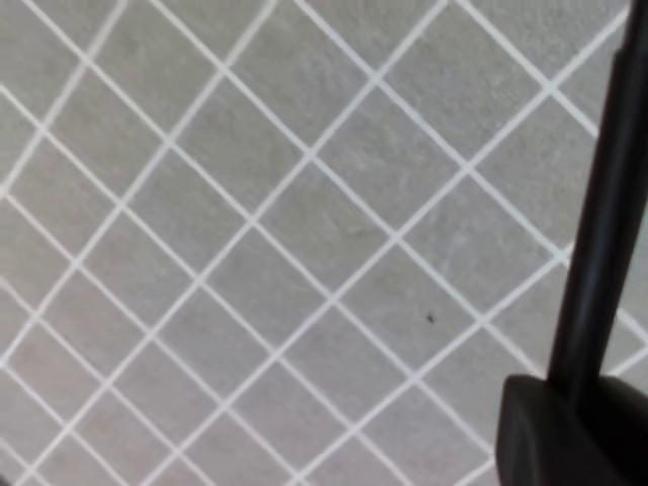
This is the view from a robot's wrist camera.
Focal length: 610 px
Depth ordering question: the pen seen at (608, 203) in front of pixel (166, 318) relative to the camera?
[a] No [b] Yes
b
